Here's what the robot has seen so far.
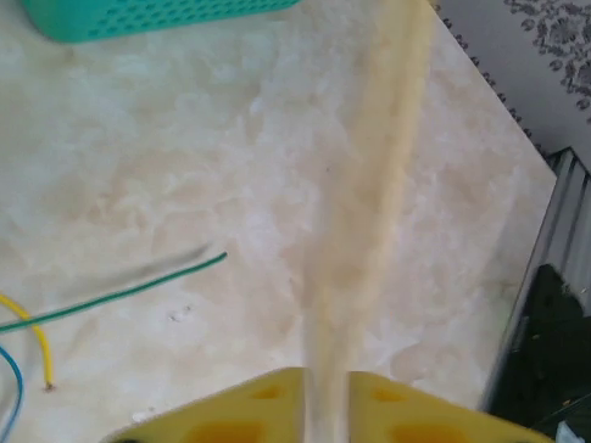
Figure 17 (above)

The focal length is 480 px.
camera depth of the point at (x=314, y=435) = 10.8 inches.
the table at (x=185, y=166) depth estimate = 11.3 inches.
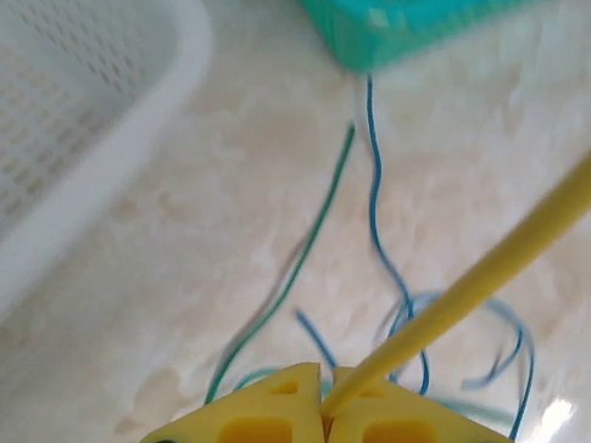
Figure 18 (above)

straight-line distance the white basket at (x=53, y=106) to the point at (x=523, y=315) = 11.7 inches.
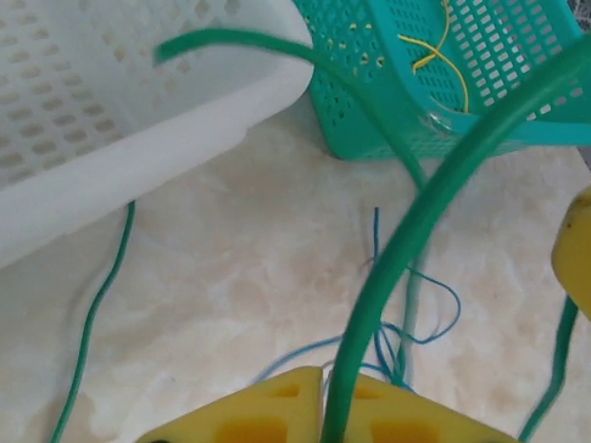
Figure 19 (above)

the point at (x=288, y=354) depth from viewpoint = 10.2 inches.
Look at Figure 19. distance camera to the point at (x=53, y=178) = 5.0 inches.
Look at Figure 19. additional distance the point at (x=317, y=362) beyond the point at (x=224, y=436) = 7.7 inches.
